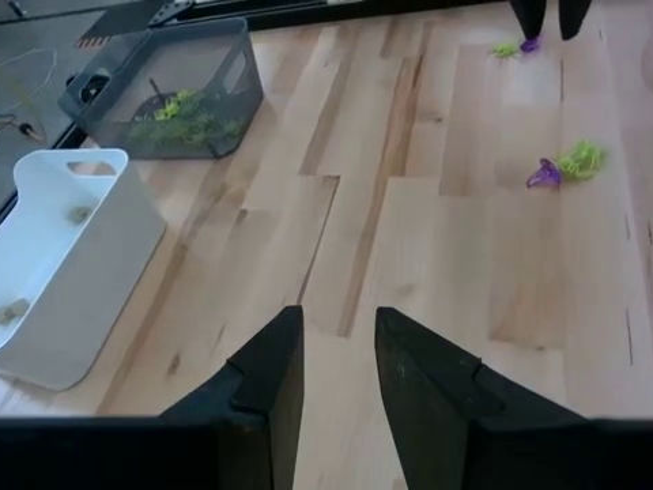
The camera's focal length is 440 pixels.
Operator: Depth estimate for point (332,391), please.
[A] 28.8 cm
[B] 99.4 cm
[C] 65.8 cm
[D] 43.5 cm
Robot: A
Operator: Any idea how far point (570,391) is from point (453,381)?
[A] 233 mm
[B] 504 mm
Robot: A
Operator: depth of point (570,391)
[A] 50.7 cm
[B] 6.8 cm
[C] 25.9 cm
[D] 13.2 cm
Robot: C
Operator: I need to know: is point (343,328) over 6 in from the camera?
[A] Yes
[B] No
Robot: A
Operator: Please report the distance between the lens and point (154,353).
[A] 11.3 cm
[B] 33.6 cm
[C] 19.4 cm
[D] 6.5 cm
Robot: B
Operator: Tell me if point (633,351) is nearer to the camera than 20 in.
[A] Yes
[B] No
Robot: A
